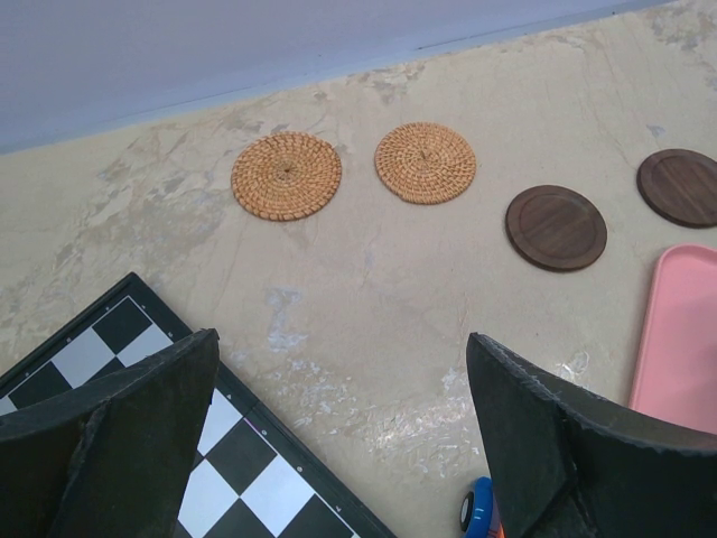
**Question:** Quick check: is the hand left or right of the pink plastic tray at x=676, y=374 in the frame?
**Answer:** Left.

**Question:** Which way must the pink plastic tray at x=676, y=374 move to reach the woven coaster at x=287, y=174, left or right?
**Answer:** Left.

**Question:** On the image's horizontal axis, does the woven coaster at x=287, y=174 fall left or right of the dark brown coaster at x=556, y=229?
**Answer:** Left.

**Question:** Using the pink plastic tray at x=676, y=374 as the anchor, which vertical direction in the image is the dark brown coaster at x=556, y=229? Answer up or down.
**Answer:** Up.

**Question:** Measured from the woven coaster at x=287, y=174, is the pink plastic tray at x=676, y=374 up or down in the camera frame?
**Answer:** Down.

